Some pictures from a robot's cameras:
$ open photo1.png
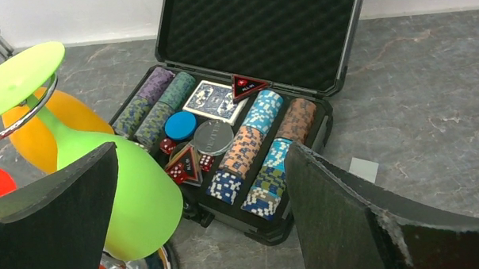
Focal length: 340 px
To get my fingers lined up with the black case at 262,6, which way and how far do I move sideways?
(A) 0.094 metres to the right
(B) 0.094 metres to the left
A
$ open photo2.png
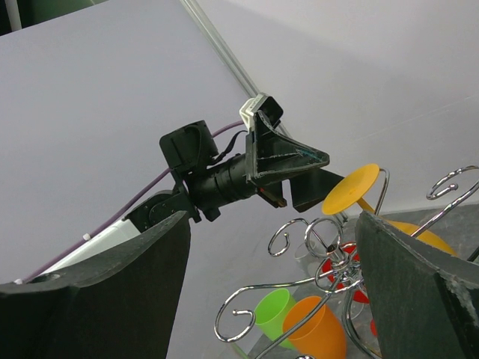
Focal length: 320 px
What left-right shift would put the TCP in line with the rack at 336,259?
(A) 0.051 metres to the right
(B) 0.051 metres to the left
A
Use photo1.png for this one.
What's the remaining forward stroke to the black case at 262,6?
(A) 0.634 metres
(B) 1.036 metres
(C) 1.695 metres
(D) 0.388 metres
D
